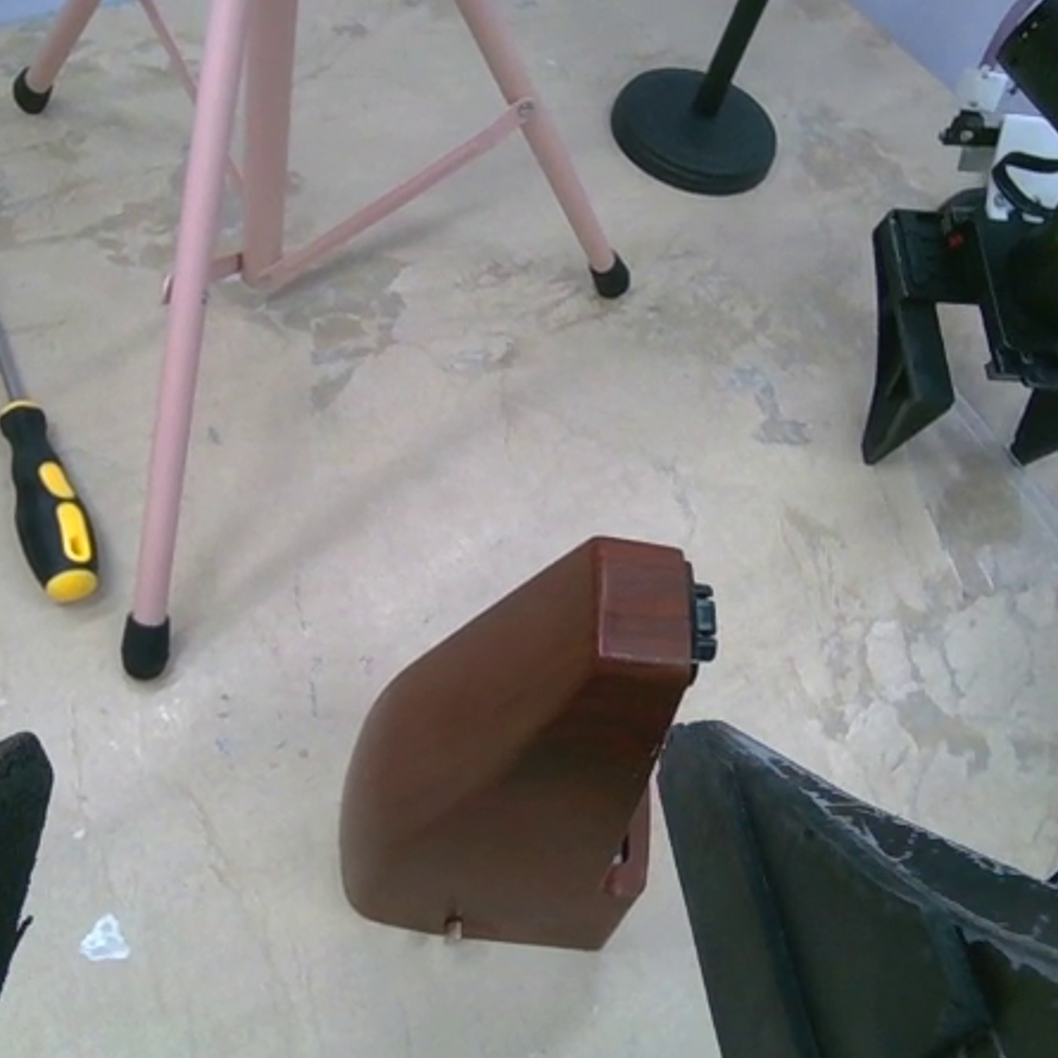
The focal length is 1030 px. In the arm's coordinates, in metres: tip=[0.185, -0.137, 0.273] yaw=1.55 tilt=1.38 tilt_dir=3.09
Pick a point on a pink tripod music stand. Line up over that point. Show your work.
Pink tripod music stand: pixel (265, 262)
Where the gripper would land: (289, 1010)
Offset right in the picture: about -0.036 m
Offset up in the picture: about 0.325 m
Picture right, in the arm's axes = (cos(yaw), sin(yaw)) = (cos(1.55), sin(1.55)) = (0.021, 1.000)
Picture up, in the arm's axes = (-sin(yaw), cos(yaw)) = (-1.000, 0.021)
Move = offset right * picture right + offset up * picture up = -0.036 * (0.021, 1.000) + 0.325 * (-1.000, 0.021) = (-0.326, -0.029) m
New position = tip + move = (0.185, -0.137) + (-0.326, -0.029) = (-0.141, -0.166) m
Distance to move = sqrt((-0.326)^2 + (-0.029)^2) = 0.327 m
Already lined up (within 0.02 m)? 0.327 >= 0.02, so no
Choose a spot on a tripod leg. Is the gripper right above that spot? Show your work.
Tripod leg: pixel (146, 633)
Where the gripper would land: (289, 1010)
Offset right in the picture: about -0.067 m
Offset up in the picture: about 0.135 m
Picture right, in the arm's axes = (cos(yaw), sin(yaw)) = (cos(1.55), sin(1.55)) = (0.021, 1.000)
Picture up, in the arm's axes = (-sin(yaw), cos(yaw)) = (-1.000, 0.021)
Move = offset right * picture right + offset up * picture up = -0.067 * (0.021, 1.000) + 0.135 * (-1.000, 0.021) = (-0.136, -0.064) m
New position = tip + move = (0.185, -0.137) + (-0.136, -0.064) = (0.049, -0.201) m
Distance to move = sqrt((-0.136)^2 + (-0.064)^2) = 0.150 m
Lined up (within 0.02 m)? 0.150 >= 0.02, so no
